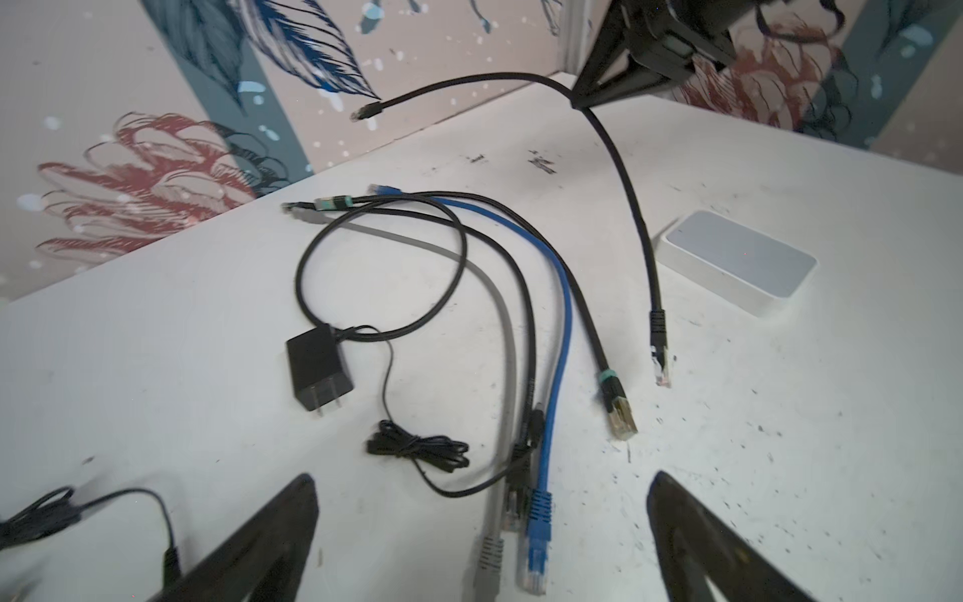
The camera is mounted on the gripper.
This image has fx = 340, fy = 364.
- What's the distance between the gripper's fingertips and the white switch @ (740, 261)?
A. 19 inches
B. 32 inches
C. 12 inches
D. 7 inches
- C
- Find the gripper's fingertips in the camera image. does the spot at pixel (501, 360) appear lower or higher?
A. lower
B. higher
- B
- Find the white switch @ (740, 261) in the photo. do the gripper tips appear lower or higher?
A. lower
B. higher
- A
